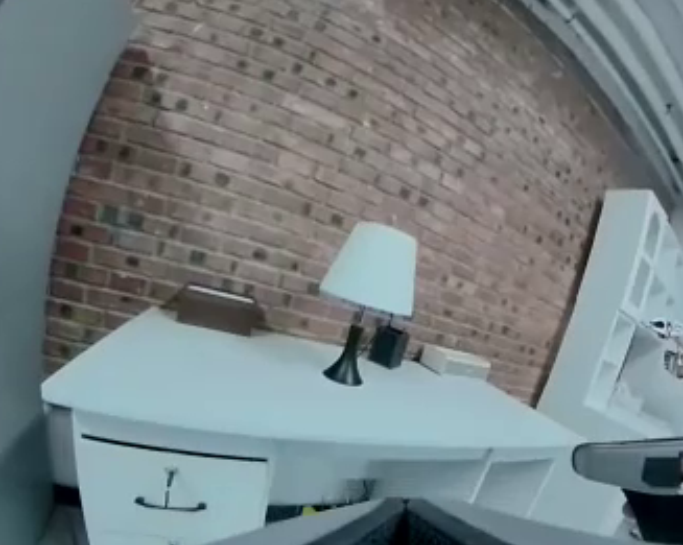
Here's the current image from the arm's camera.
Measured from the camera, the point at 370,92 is 104.6 cm away.
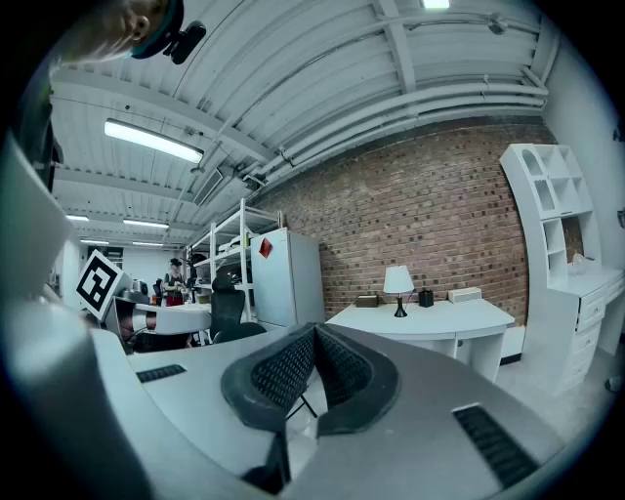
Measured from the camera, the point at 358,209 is 151.1 cm away.
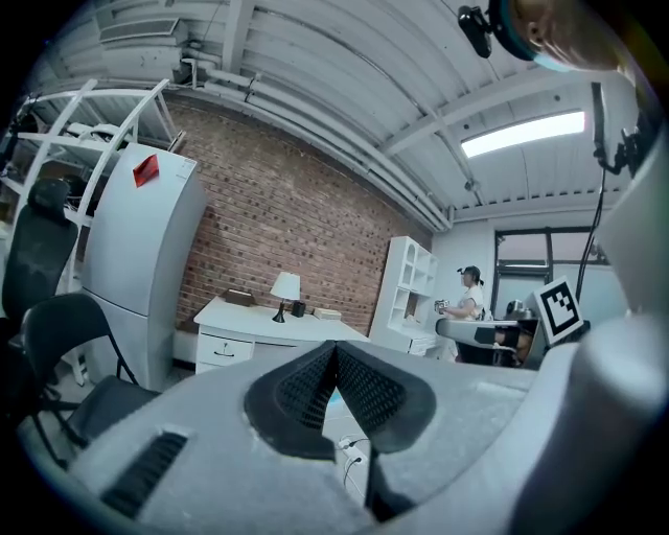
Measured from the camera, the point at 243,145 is 118.2 cm away.
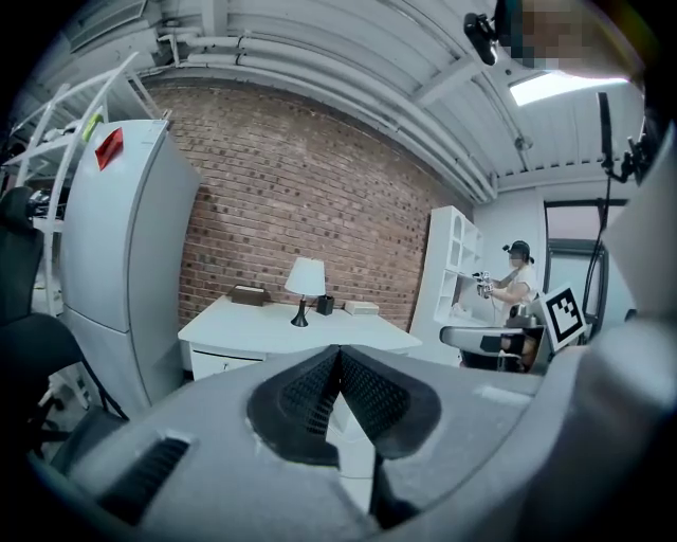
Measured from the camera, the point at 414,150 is 150.4 cm away.
